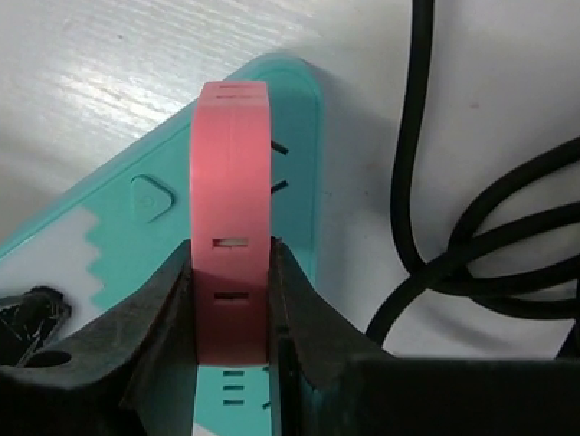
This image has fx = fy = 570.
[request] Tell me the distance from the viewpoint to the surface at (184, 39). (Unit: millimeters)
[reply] Approximately 205 mm
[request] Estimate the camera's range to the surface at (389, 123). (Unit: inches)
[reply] Approximately 7.9 in
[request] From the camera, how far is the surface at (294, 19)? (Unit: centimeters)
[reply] Approximately 19.5 cm
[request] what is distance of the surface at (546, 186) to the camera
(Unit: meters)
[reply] Approximately 0.199 m
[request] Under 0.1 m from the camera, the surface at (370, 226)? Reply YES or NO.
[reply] NO
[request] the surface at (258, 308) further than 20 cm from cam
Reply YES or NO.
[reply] NO
